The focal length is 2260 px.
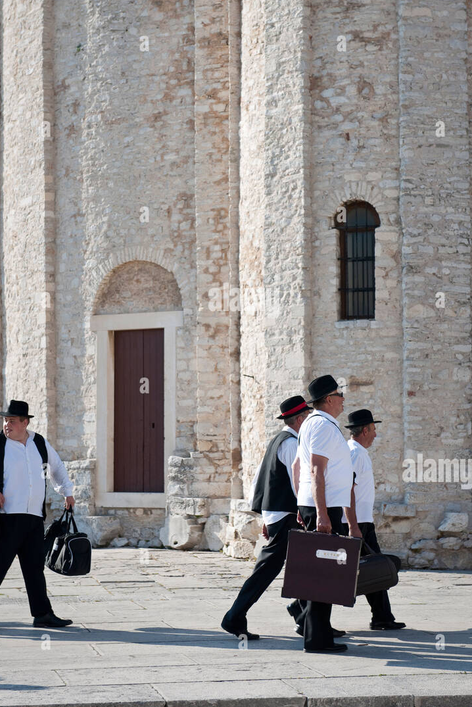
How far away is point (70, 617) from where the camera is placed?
63.3 ft

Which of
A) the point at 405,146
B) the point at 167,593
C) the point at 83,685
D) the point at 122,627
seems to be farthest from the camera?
the point at 405,146

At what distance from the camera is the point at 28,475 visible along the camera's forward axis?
18079 mm

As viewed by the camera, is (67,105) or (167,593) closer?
(167,593)

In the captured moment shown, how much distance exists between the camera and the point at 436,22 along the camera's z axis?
2747cm

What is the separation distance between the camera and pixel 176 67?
33.1 metres

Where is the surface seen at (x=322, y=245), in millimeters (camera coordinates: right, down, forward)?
(1079, -1346, 28188)

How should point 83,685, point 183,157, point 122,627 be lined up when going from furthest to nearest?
1. point 183,157
2. point 122,627
3. point 83,685

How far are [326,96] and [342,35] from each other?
0.77 metres

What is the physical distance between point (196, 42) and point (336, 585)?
18300 millimetres

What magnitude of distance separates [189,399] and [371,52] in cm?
665

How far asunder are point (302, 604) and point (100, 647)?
1.64 m

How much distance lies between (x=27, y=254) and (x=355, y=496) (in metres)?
20.2

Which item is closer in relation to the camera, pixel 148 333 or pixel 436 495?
pixel 436 495

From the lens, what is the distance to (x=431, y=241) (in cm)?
2712

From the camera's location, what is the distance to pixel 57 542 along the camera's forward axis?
740 inches

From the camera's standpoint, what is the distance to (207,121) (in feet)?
105

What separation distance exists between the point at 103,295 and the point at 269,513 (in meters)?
17.8

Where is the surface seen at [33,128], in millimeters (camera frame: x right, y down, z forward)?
(-3269, -3636, 36509)

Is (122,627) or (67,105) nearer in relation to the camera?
(122,627)

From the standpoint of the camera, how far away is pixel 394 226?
27.4 m

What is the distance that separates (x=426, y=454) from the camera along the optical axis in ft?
88.1

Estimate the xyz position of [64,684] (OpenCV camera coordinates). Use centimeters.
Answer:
(-99, 191, 1309)
